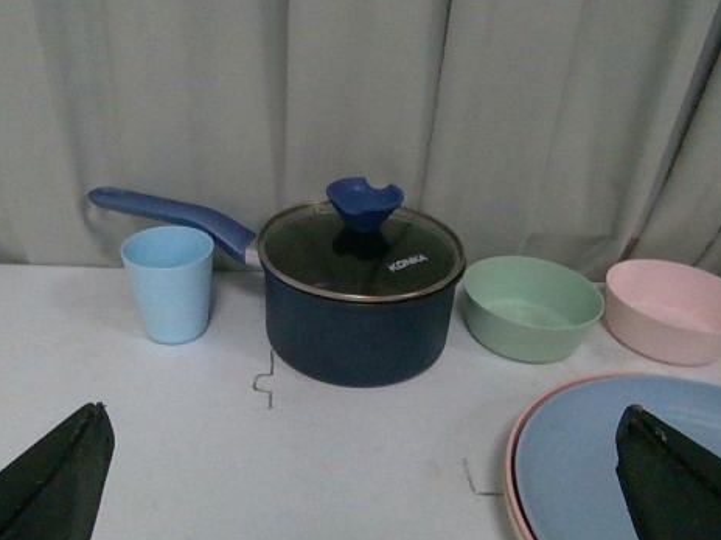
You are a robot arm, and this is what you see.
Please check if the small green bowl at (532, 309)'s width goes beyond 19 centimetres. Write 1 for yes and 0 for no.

0

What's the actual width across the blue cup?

7 centimetres

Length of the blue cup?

Roughly 10 centimetres at its longest.

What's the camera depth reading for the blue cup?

Estimated at 51 centimetres.

